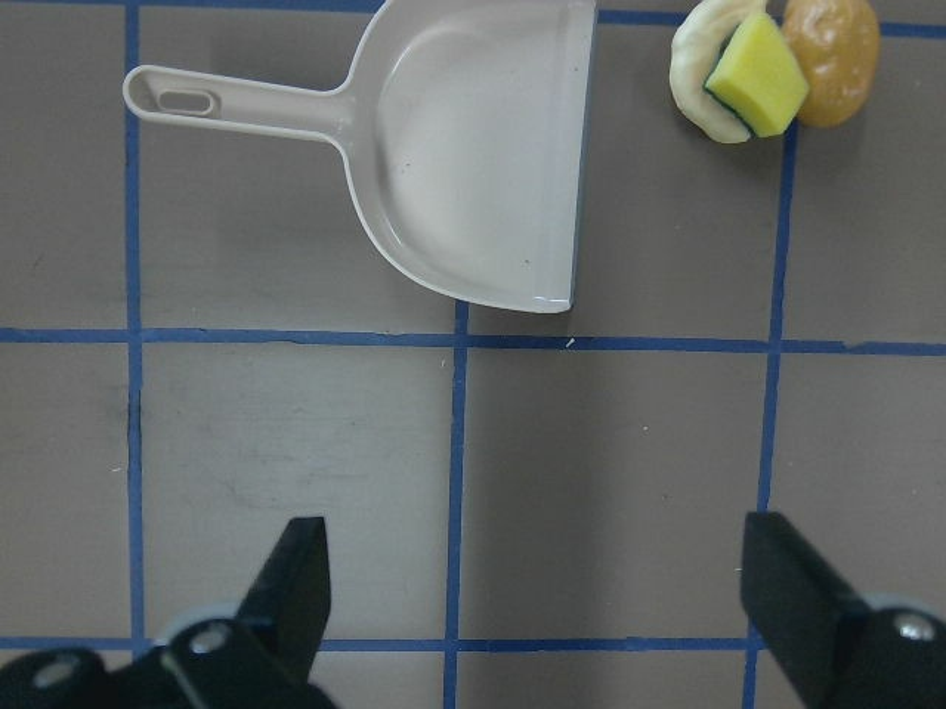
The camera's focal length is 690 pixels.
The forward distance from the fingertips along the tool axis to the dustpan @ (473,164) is 0.368 metres.
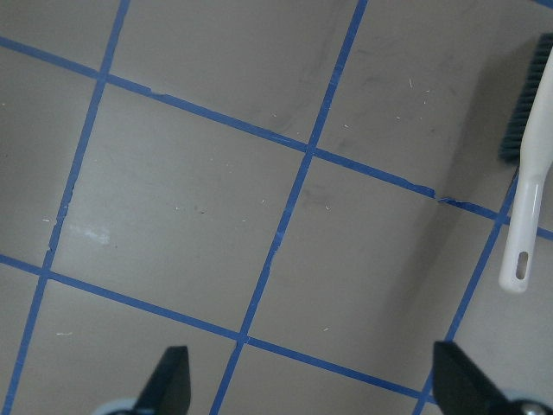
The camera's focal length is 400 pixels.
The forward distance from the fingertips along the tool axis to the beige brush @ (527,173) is 0.253 metres.
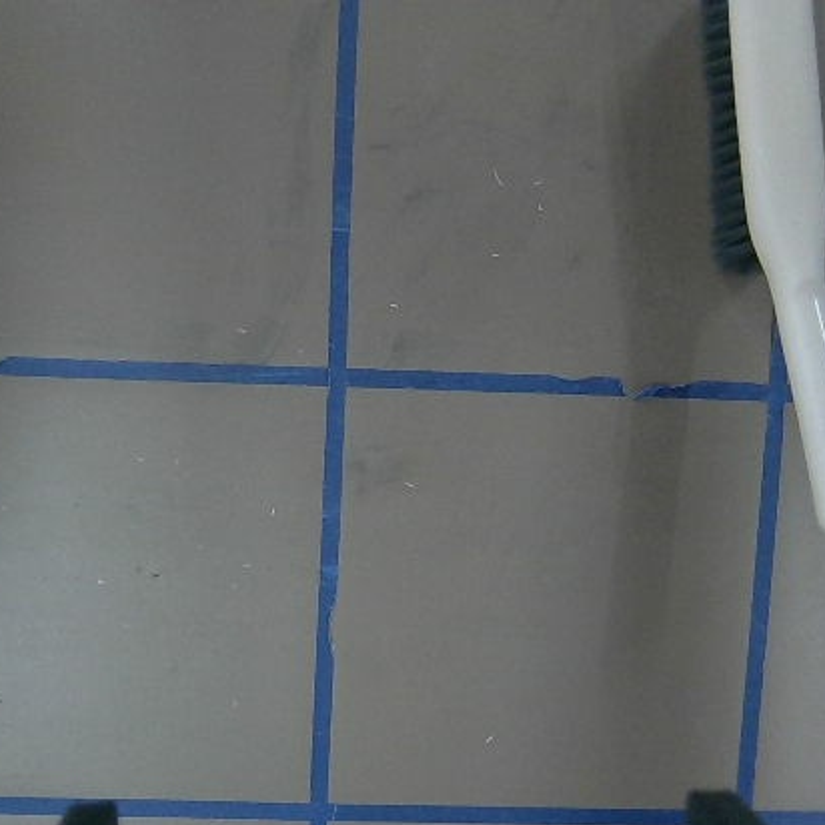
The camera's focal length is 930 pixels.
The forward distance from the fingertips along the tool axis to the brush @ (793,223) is 0.293 metres.
